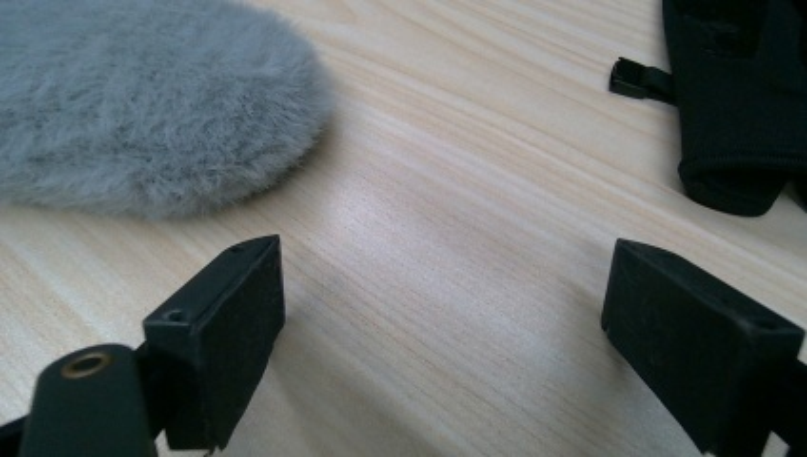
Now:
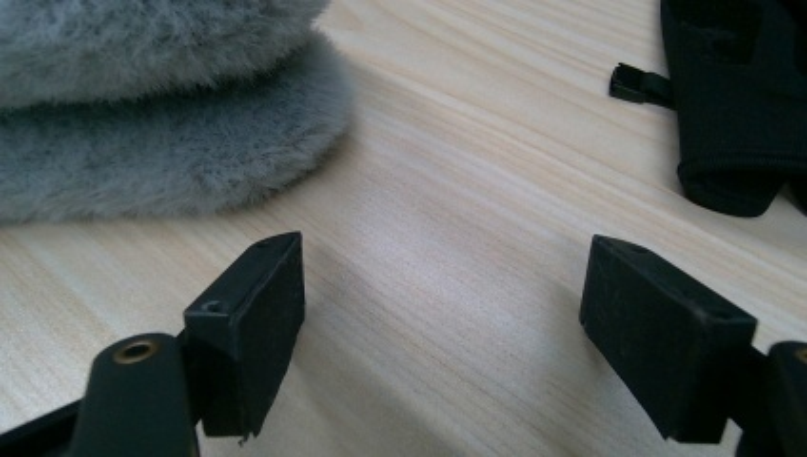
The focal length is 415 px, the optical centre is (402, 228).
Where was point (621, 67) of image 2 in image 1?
[621, 62]
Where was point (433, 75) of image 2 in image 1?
[428, 70]
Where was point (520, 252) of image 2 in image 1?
[517, 253]
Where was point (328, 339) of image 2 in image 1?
[320, 344]
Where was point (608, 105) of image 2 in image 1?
[608, 101]
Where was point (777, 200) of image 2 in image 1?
[780, 199]
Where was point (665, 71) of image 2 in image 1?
[666, 65]
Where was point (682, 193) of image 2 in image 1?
[683, 191]
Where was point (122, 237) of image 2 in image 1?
[110, 238]
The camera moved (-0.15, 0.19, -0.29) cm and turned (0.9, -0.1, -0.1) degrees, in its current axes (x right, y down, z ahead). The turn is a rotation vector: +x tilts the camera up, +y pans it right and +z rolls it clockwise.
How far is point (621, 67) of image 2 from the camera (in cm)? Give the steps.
Match in image 1: (621, 62)
Lens distortion: small
With the camera's turn undone = (621, 62) rotated by (-0.9, 0.1, 0.1) degrees = (621, 70)
Shift in y = 70 − 67 = 3 px, too small to triangulate
Depth by eye ≈ 14.8 cm
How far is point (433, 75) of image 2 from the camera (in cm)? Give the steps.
Match in image 1: (428, 70)
Lens distortion: small
With the camera's turn undone = (428, 70) rotated by (-0.9, 0.1, 0.1) degrees = (429, 77)
Shift in x = 429 − 433 = -4 px, too small to triangulate
Depth by eye ≈ 15.3 cm
